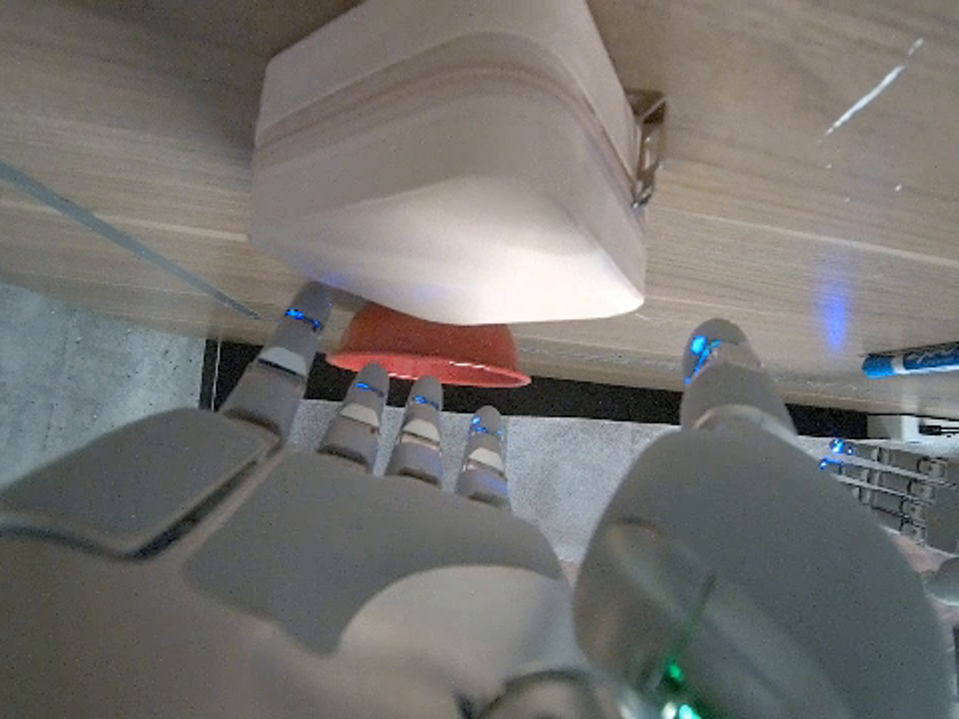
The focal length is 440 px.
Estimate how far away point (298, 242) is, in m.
0.121
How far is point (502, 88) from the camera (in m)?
0.087
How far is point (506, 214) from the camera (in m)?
0.097
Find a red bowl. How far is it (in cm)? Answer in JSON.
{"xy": [456, 352], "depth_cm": 28.9}
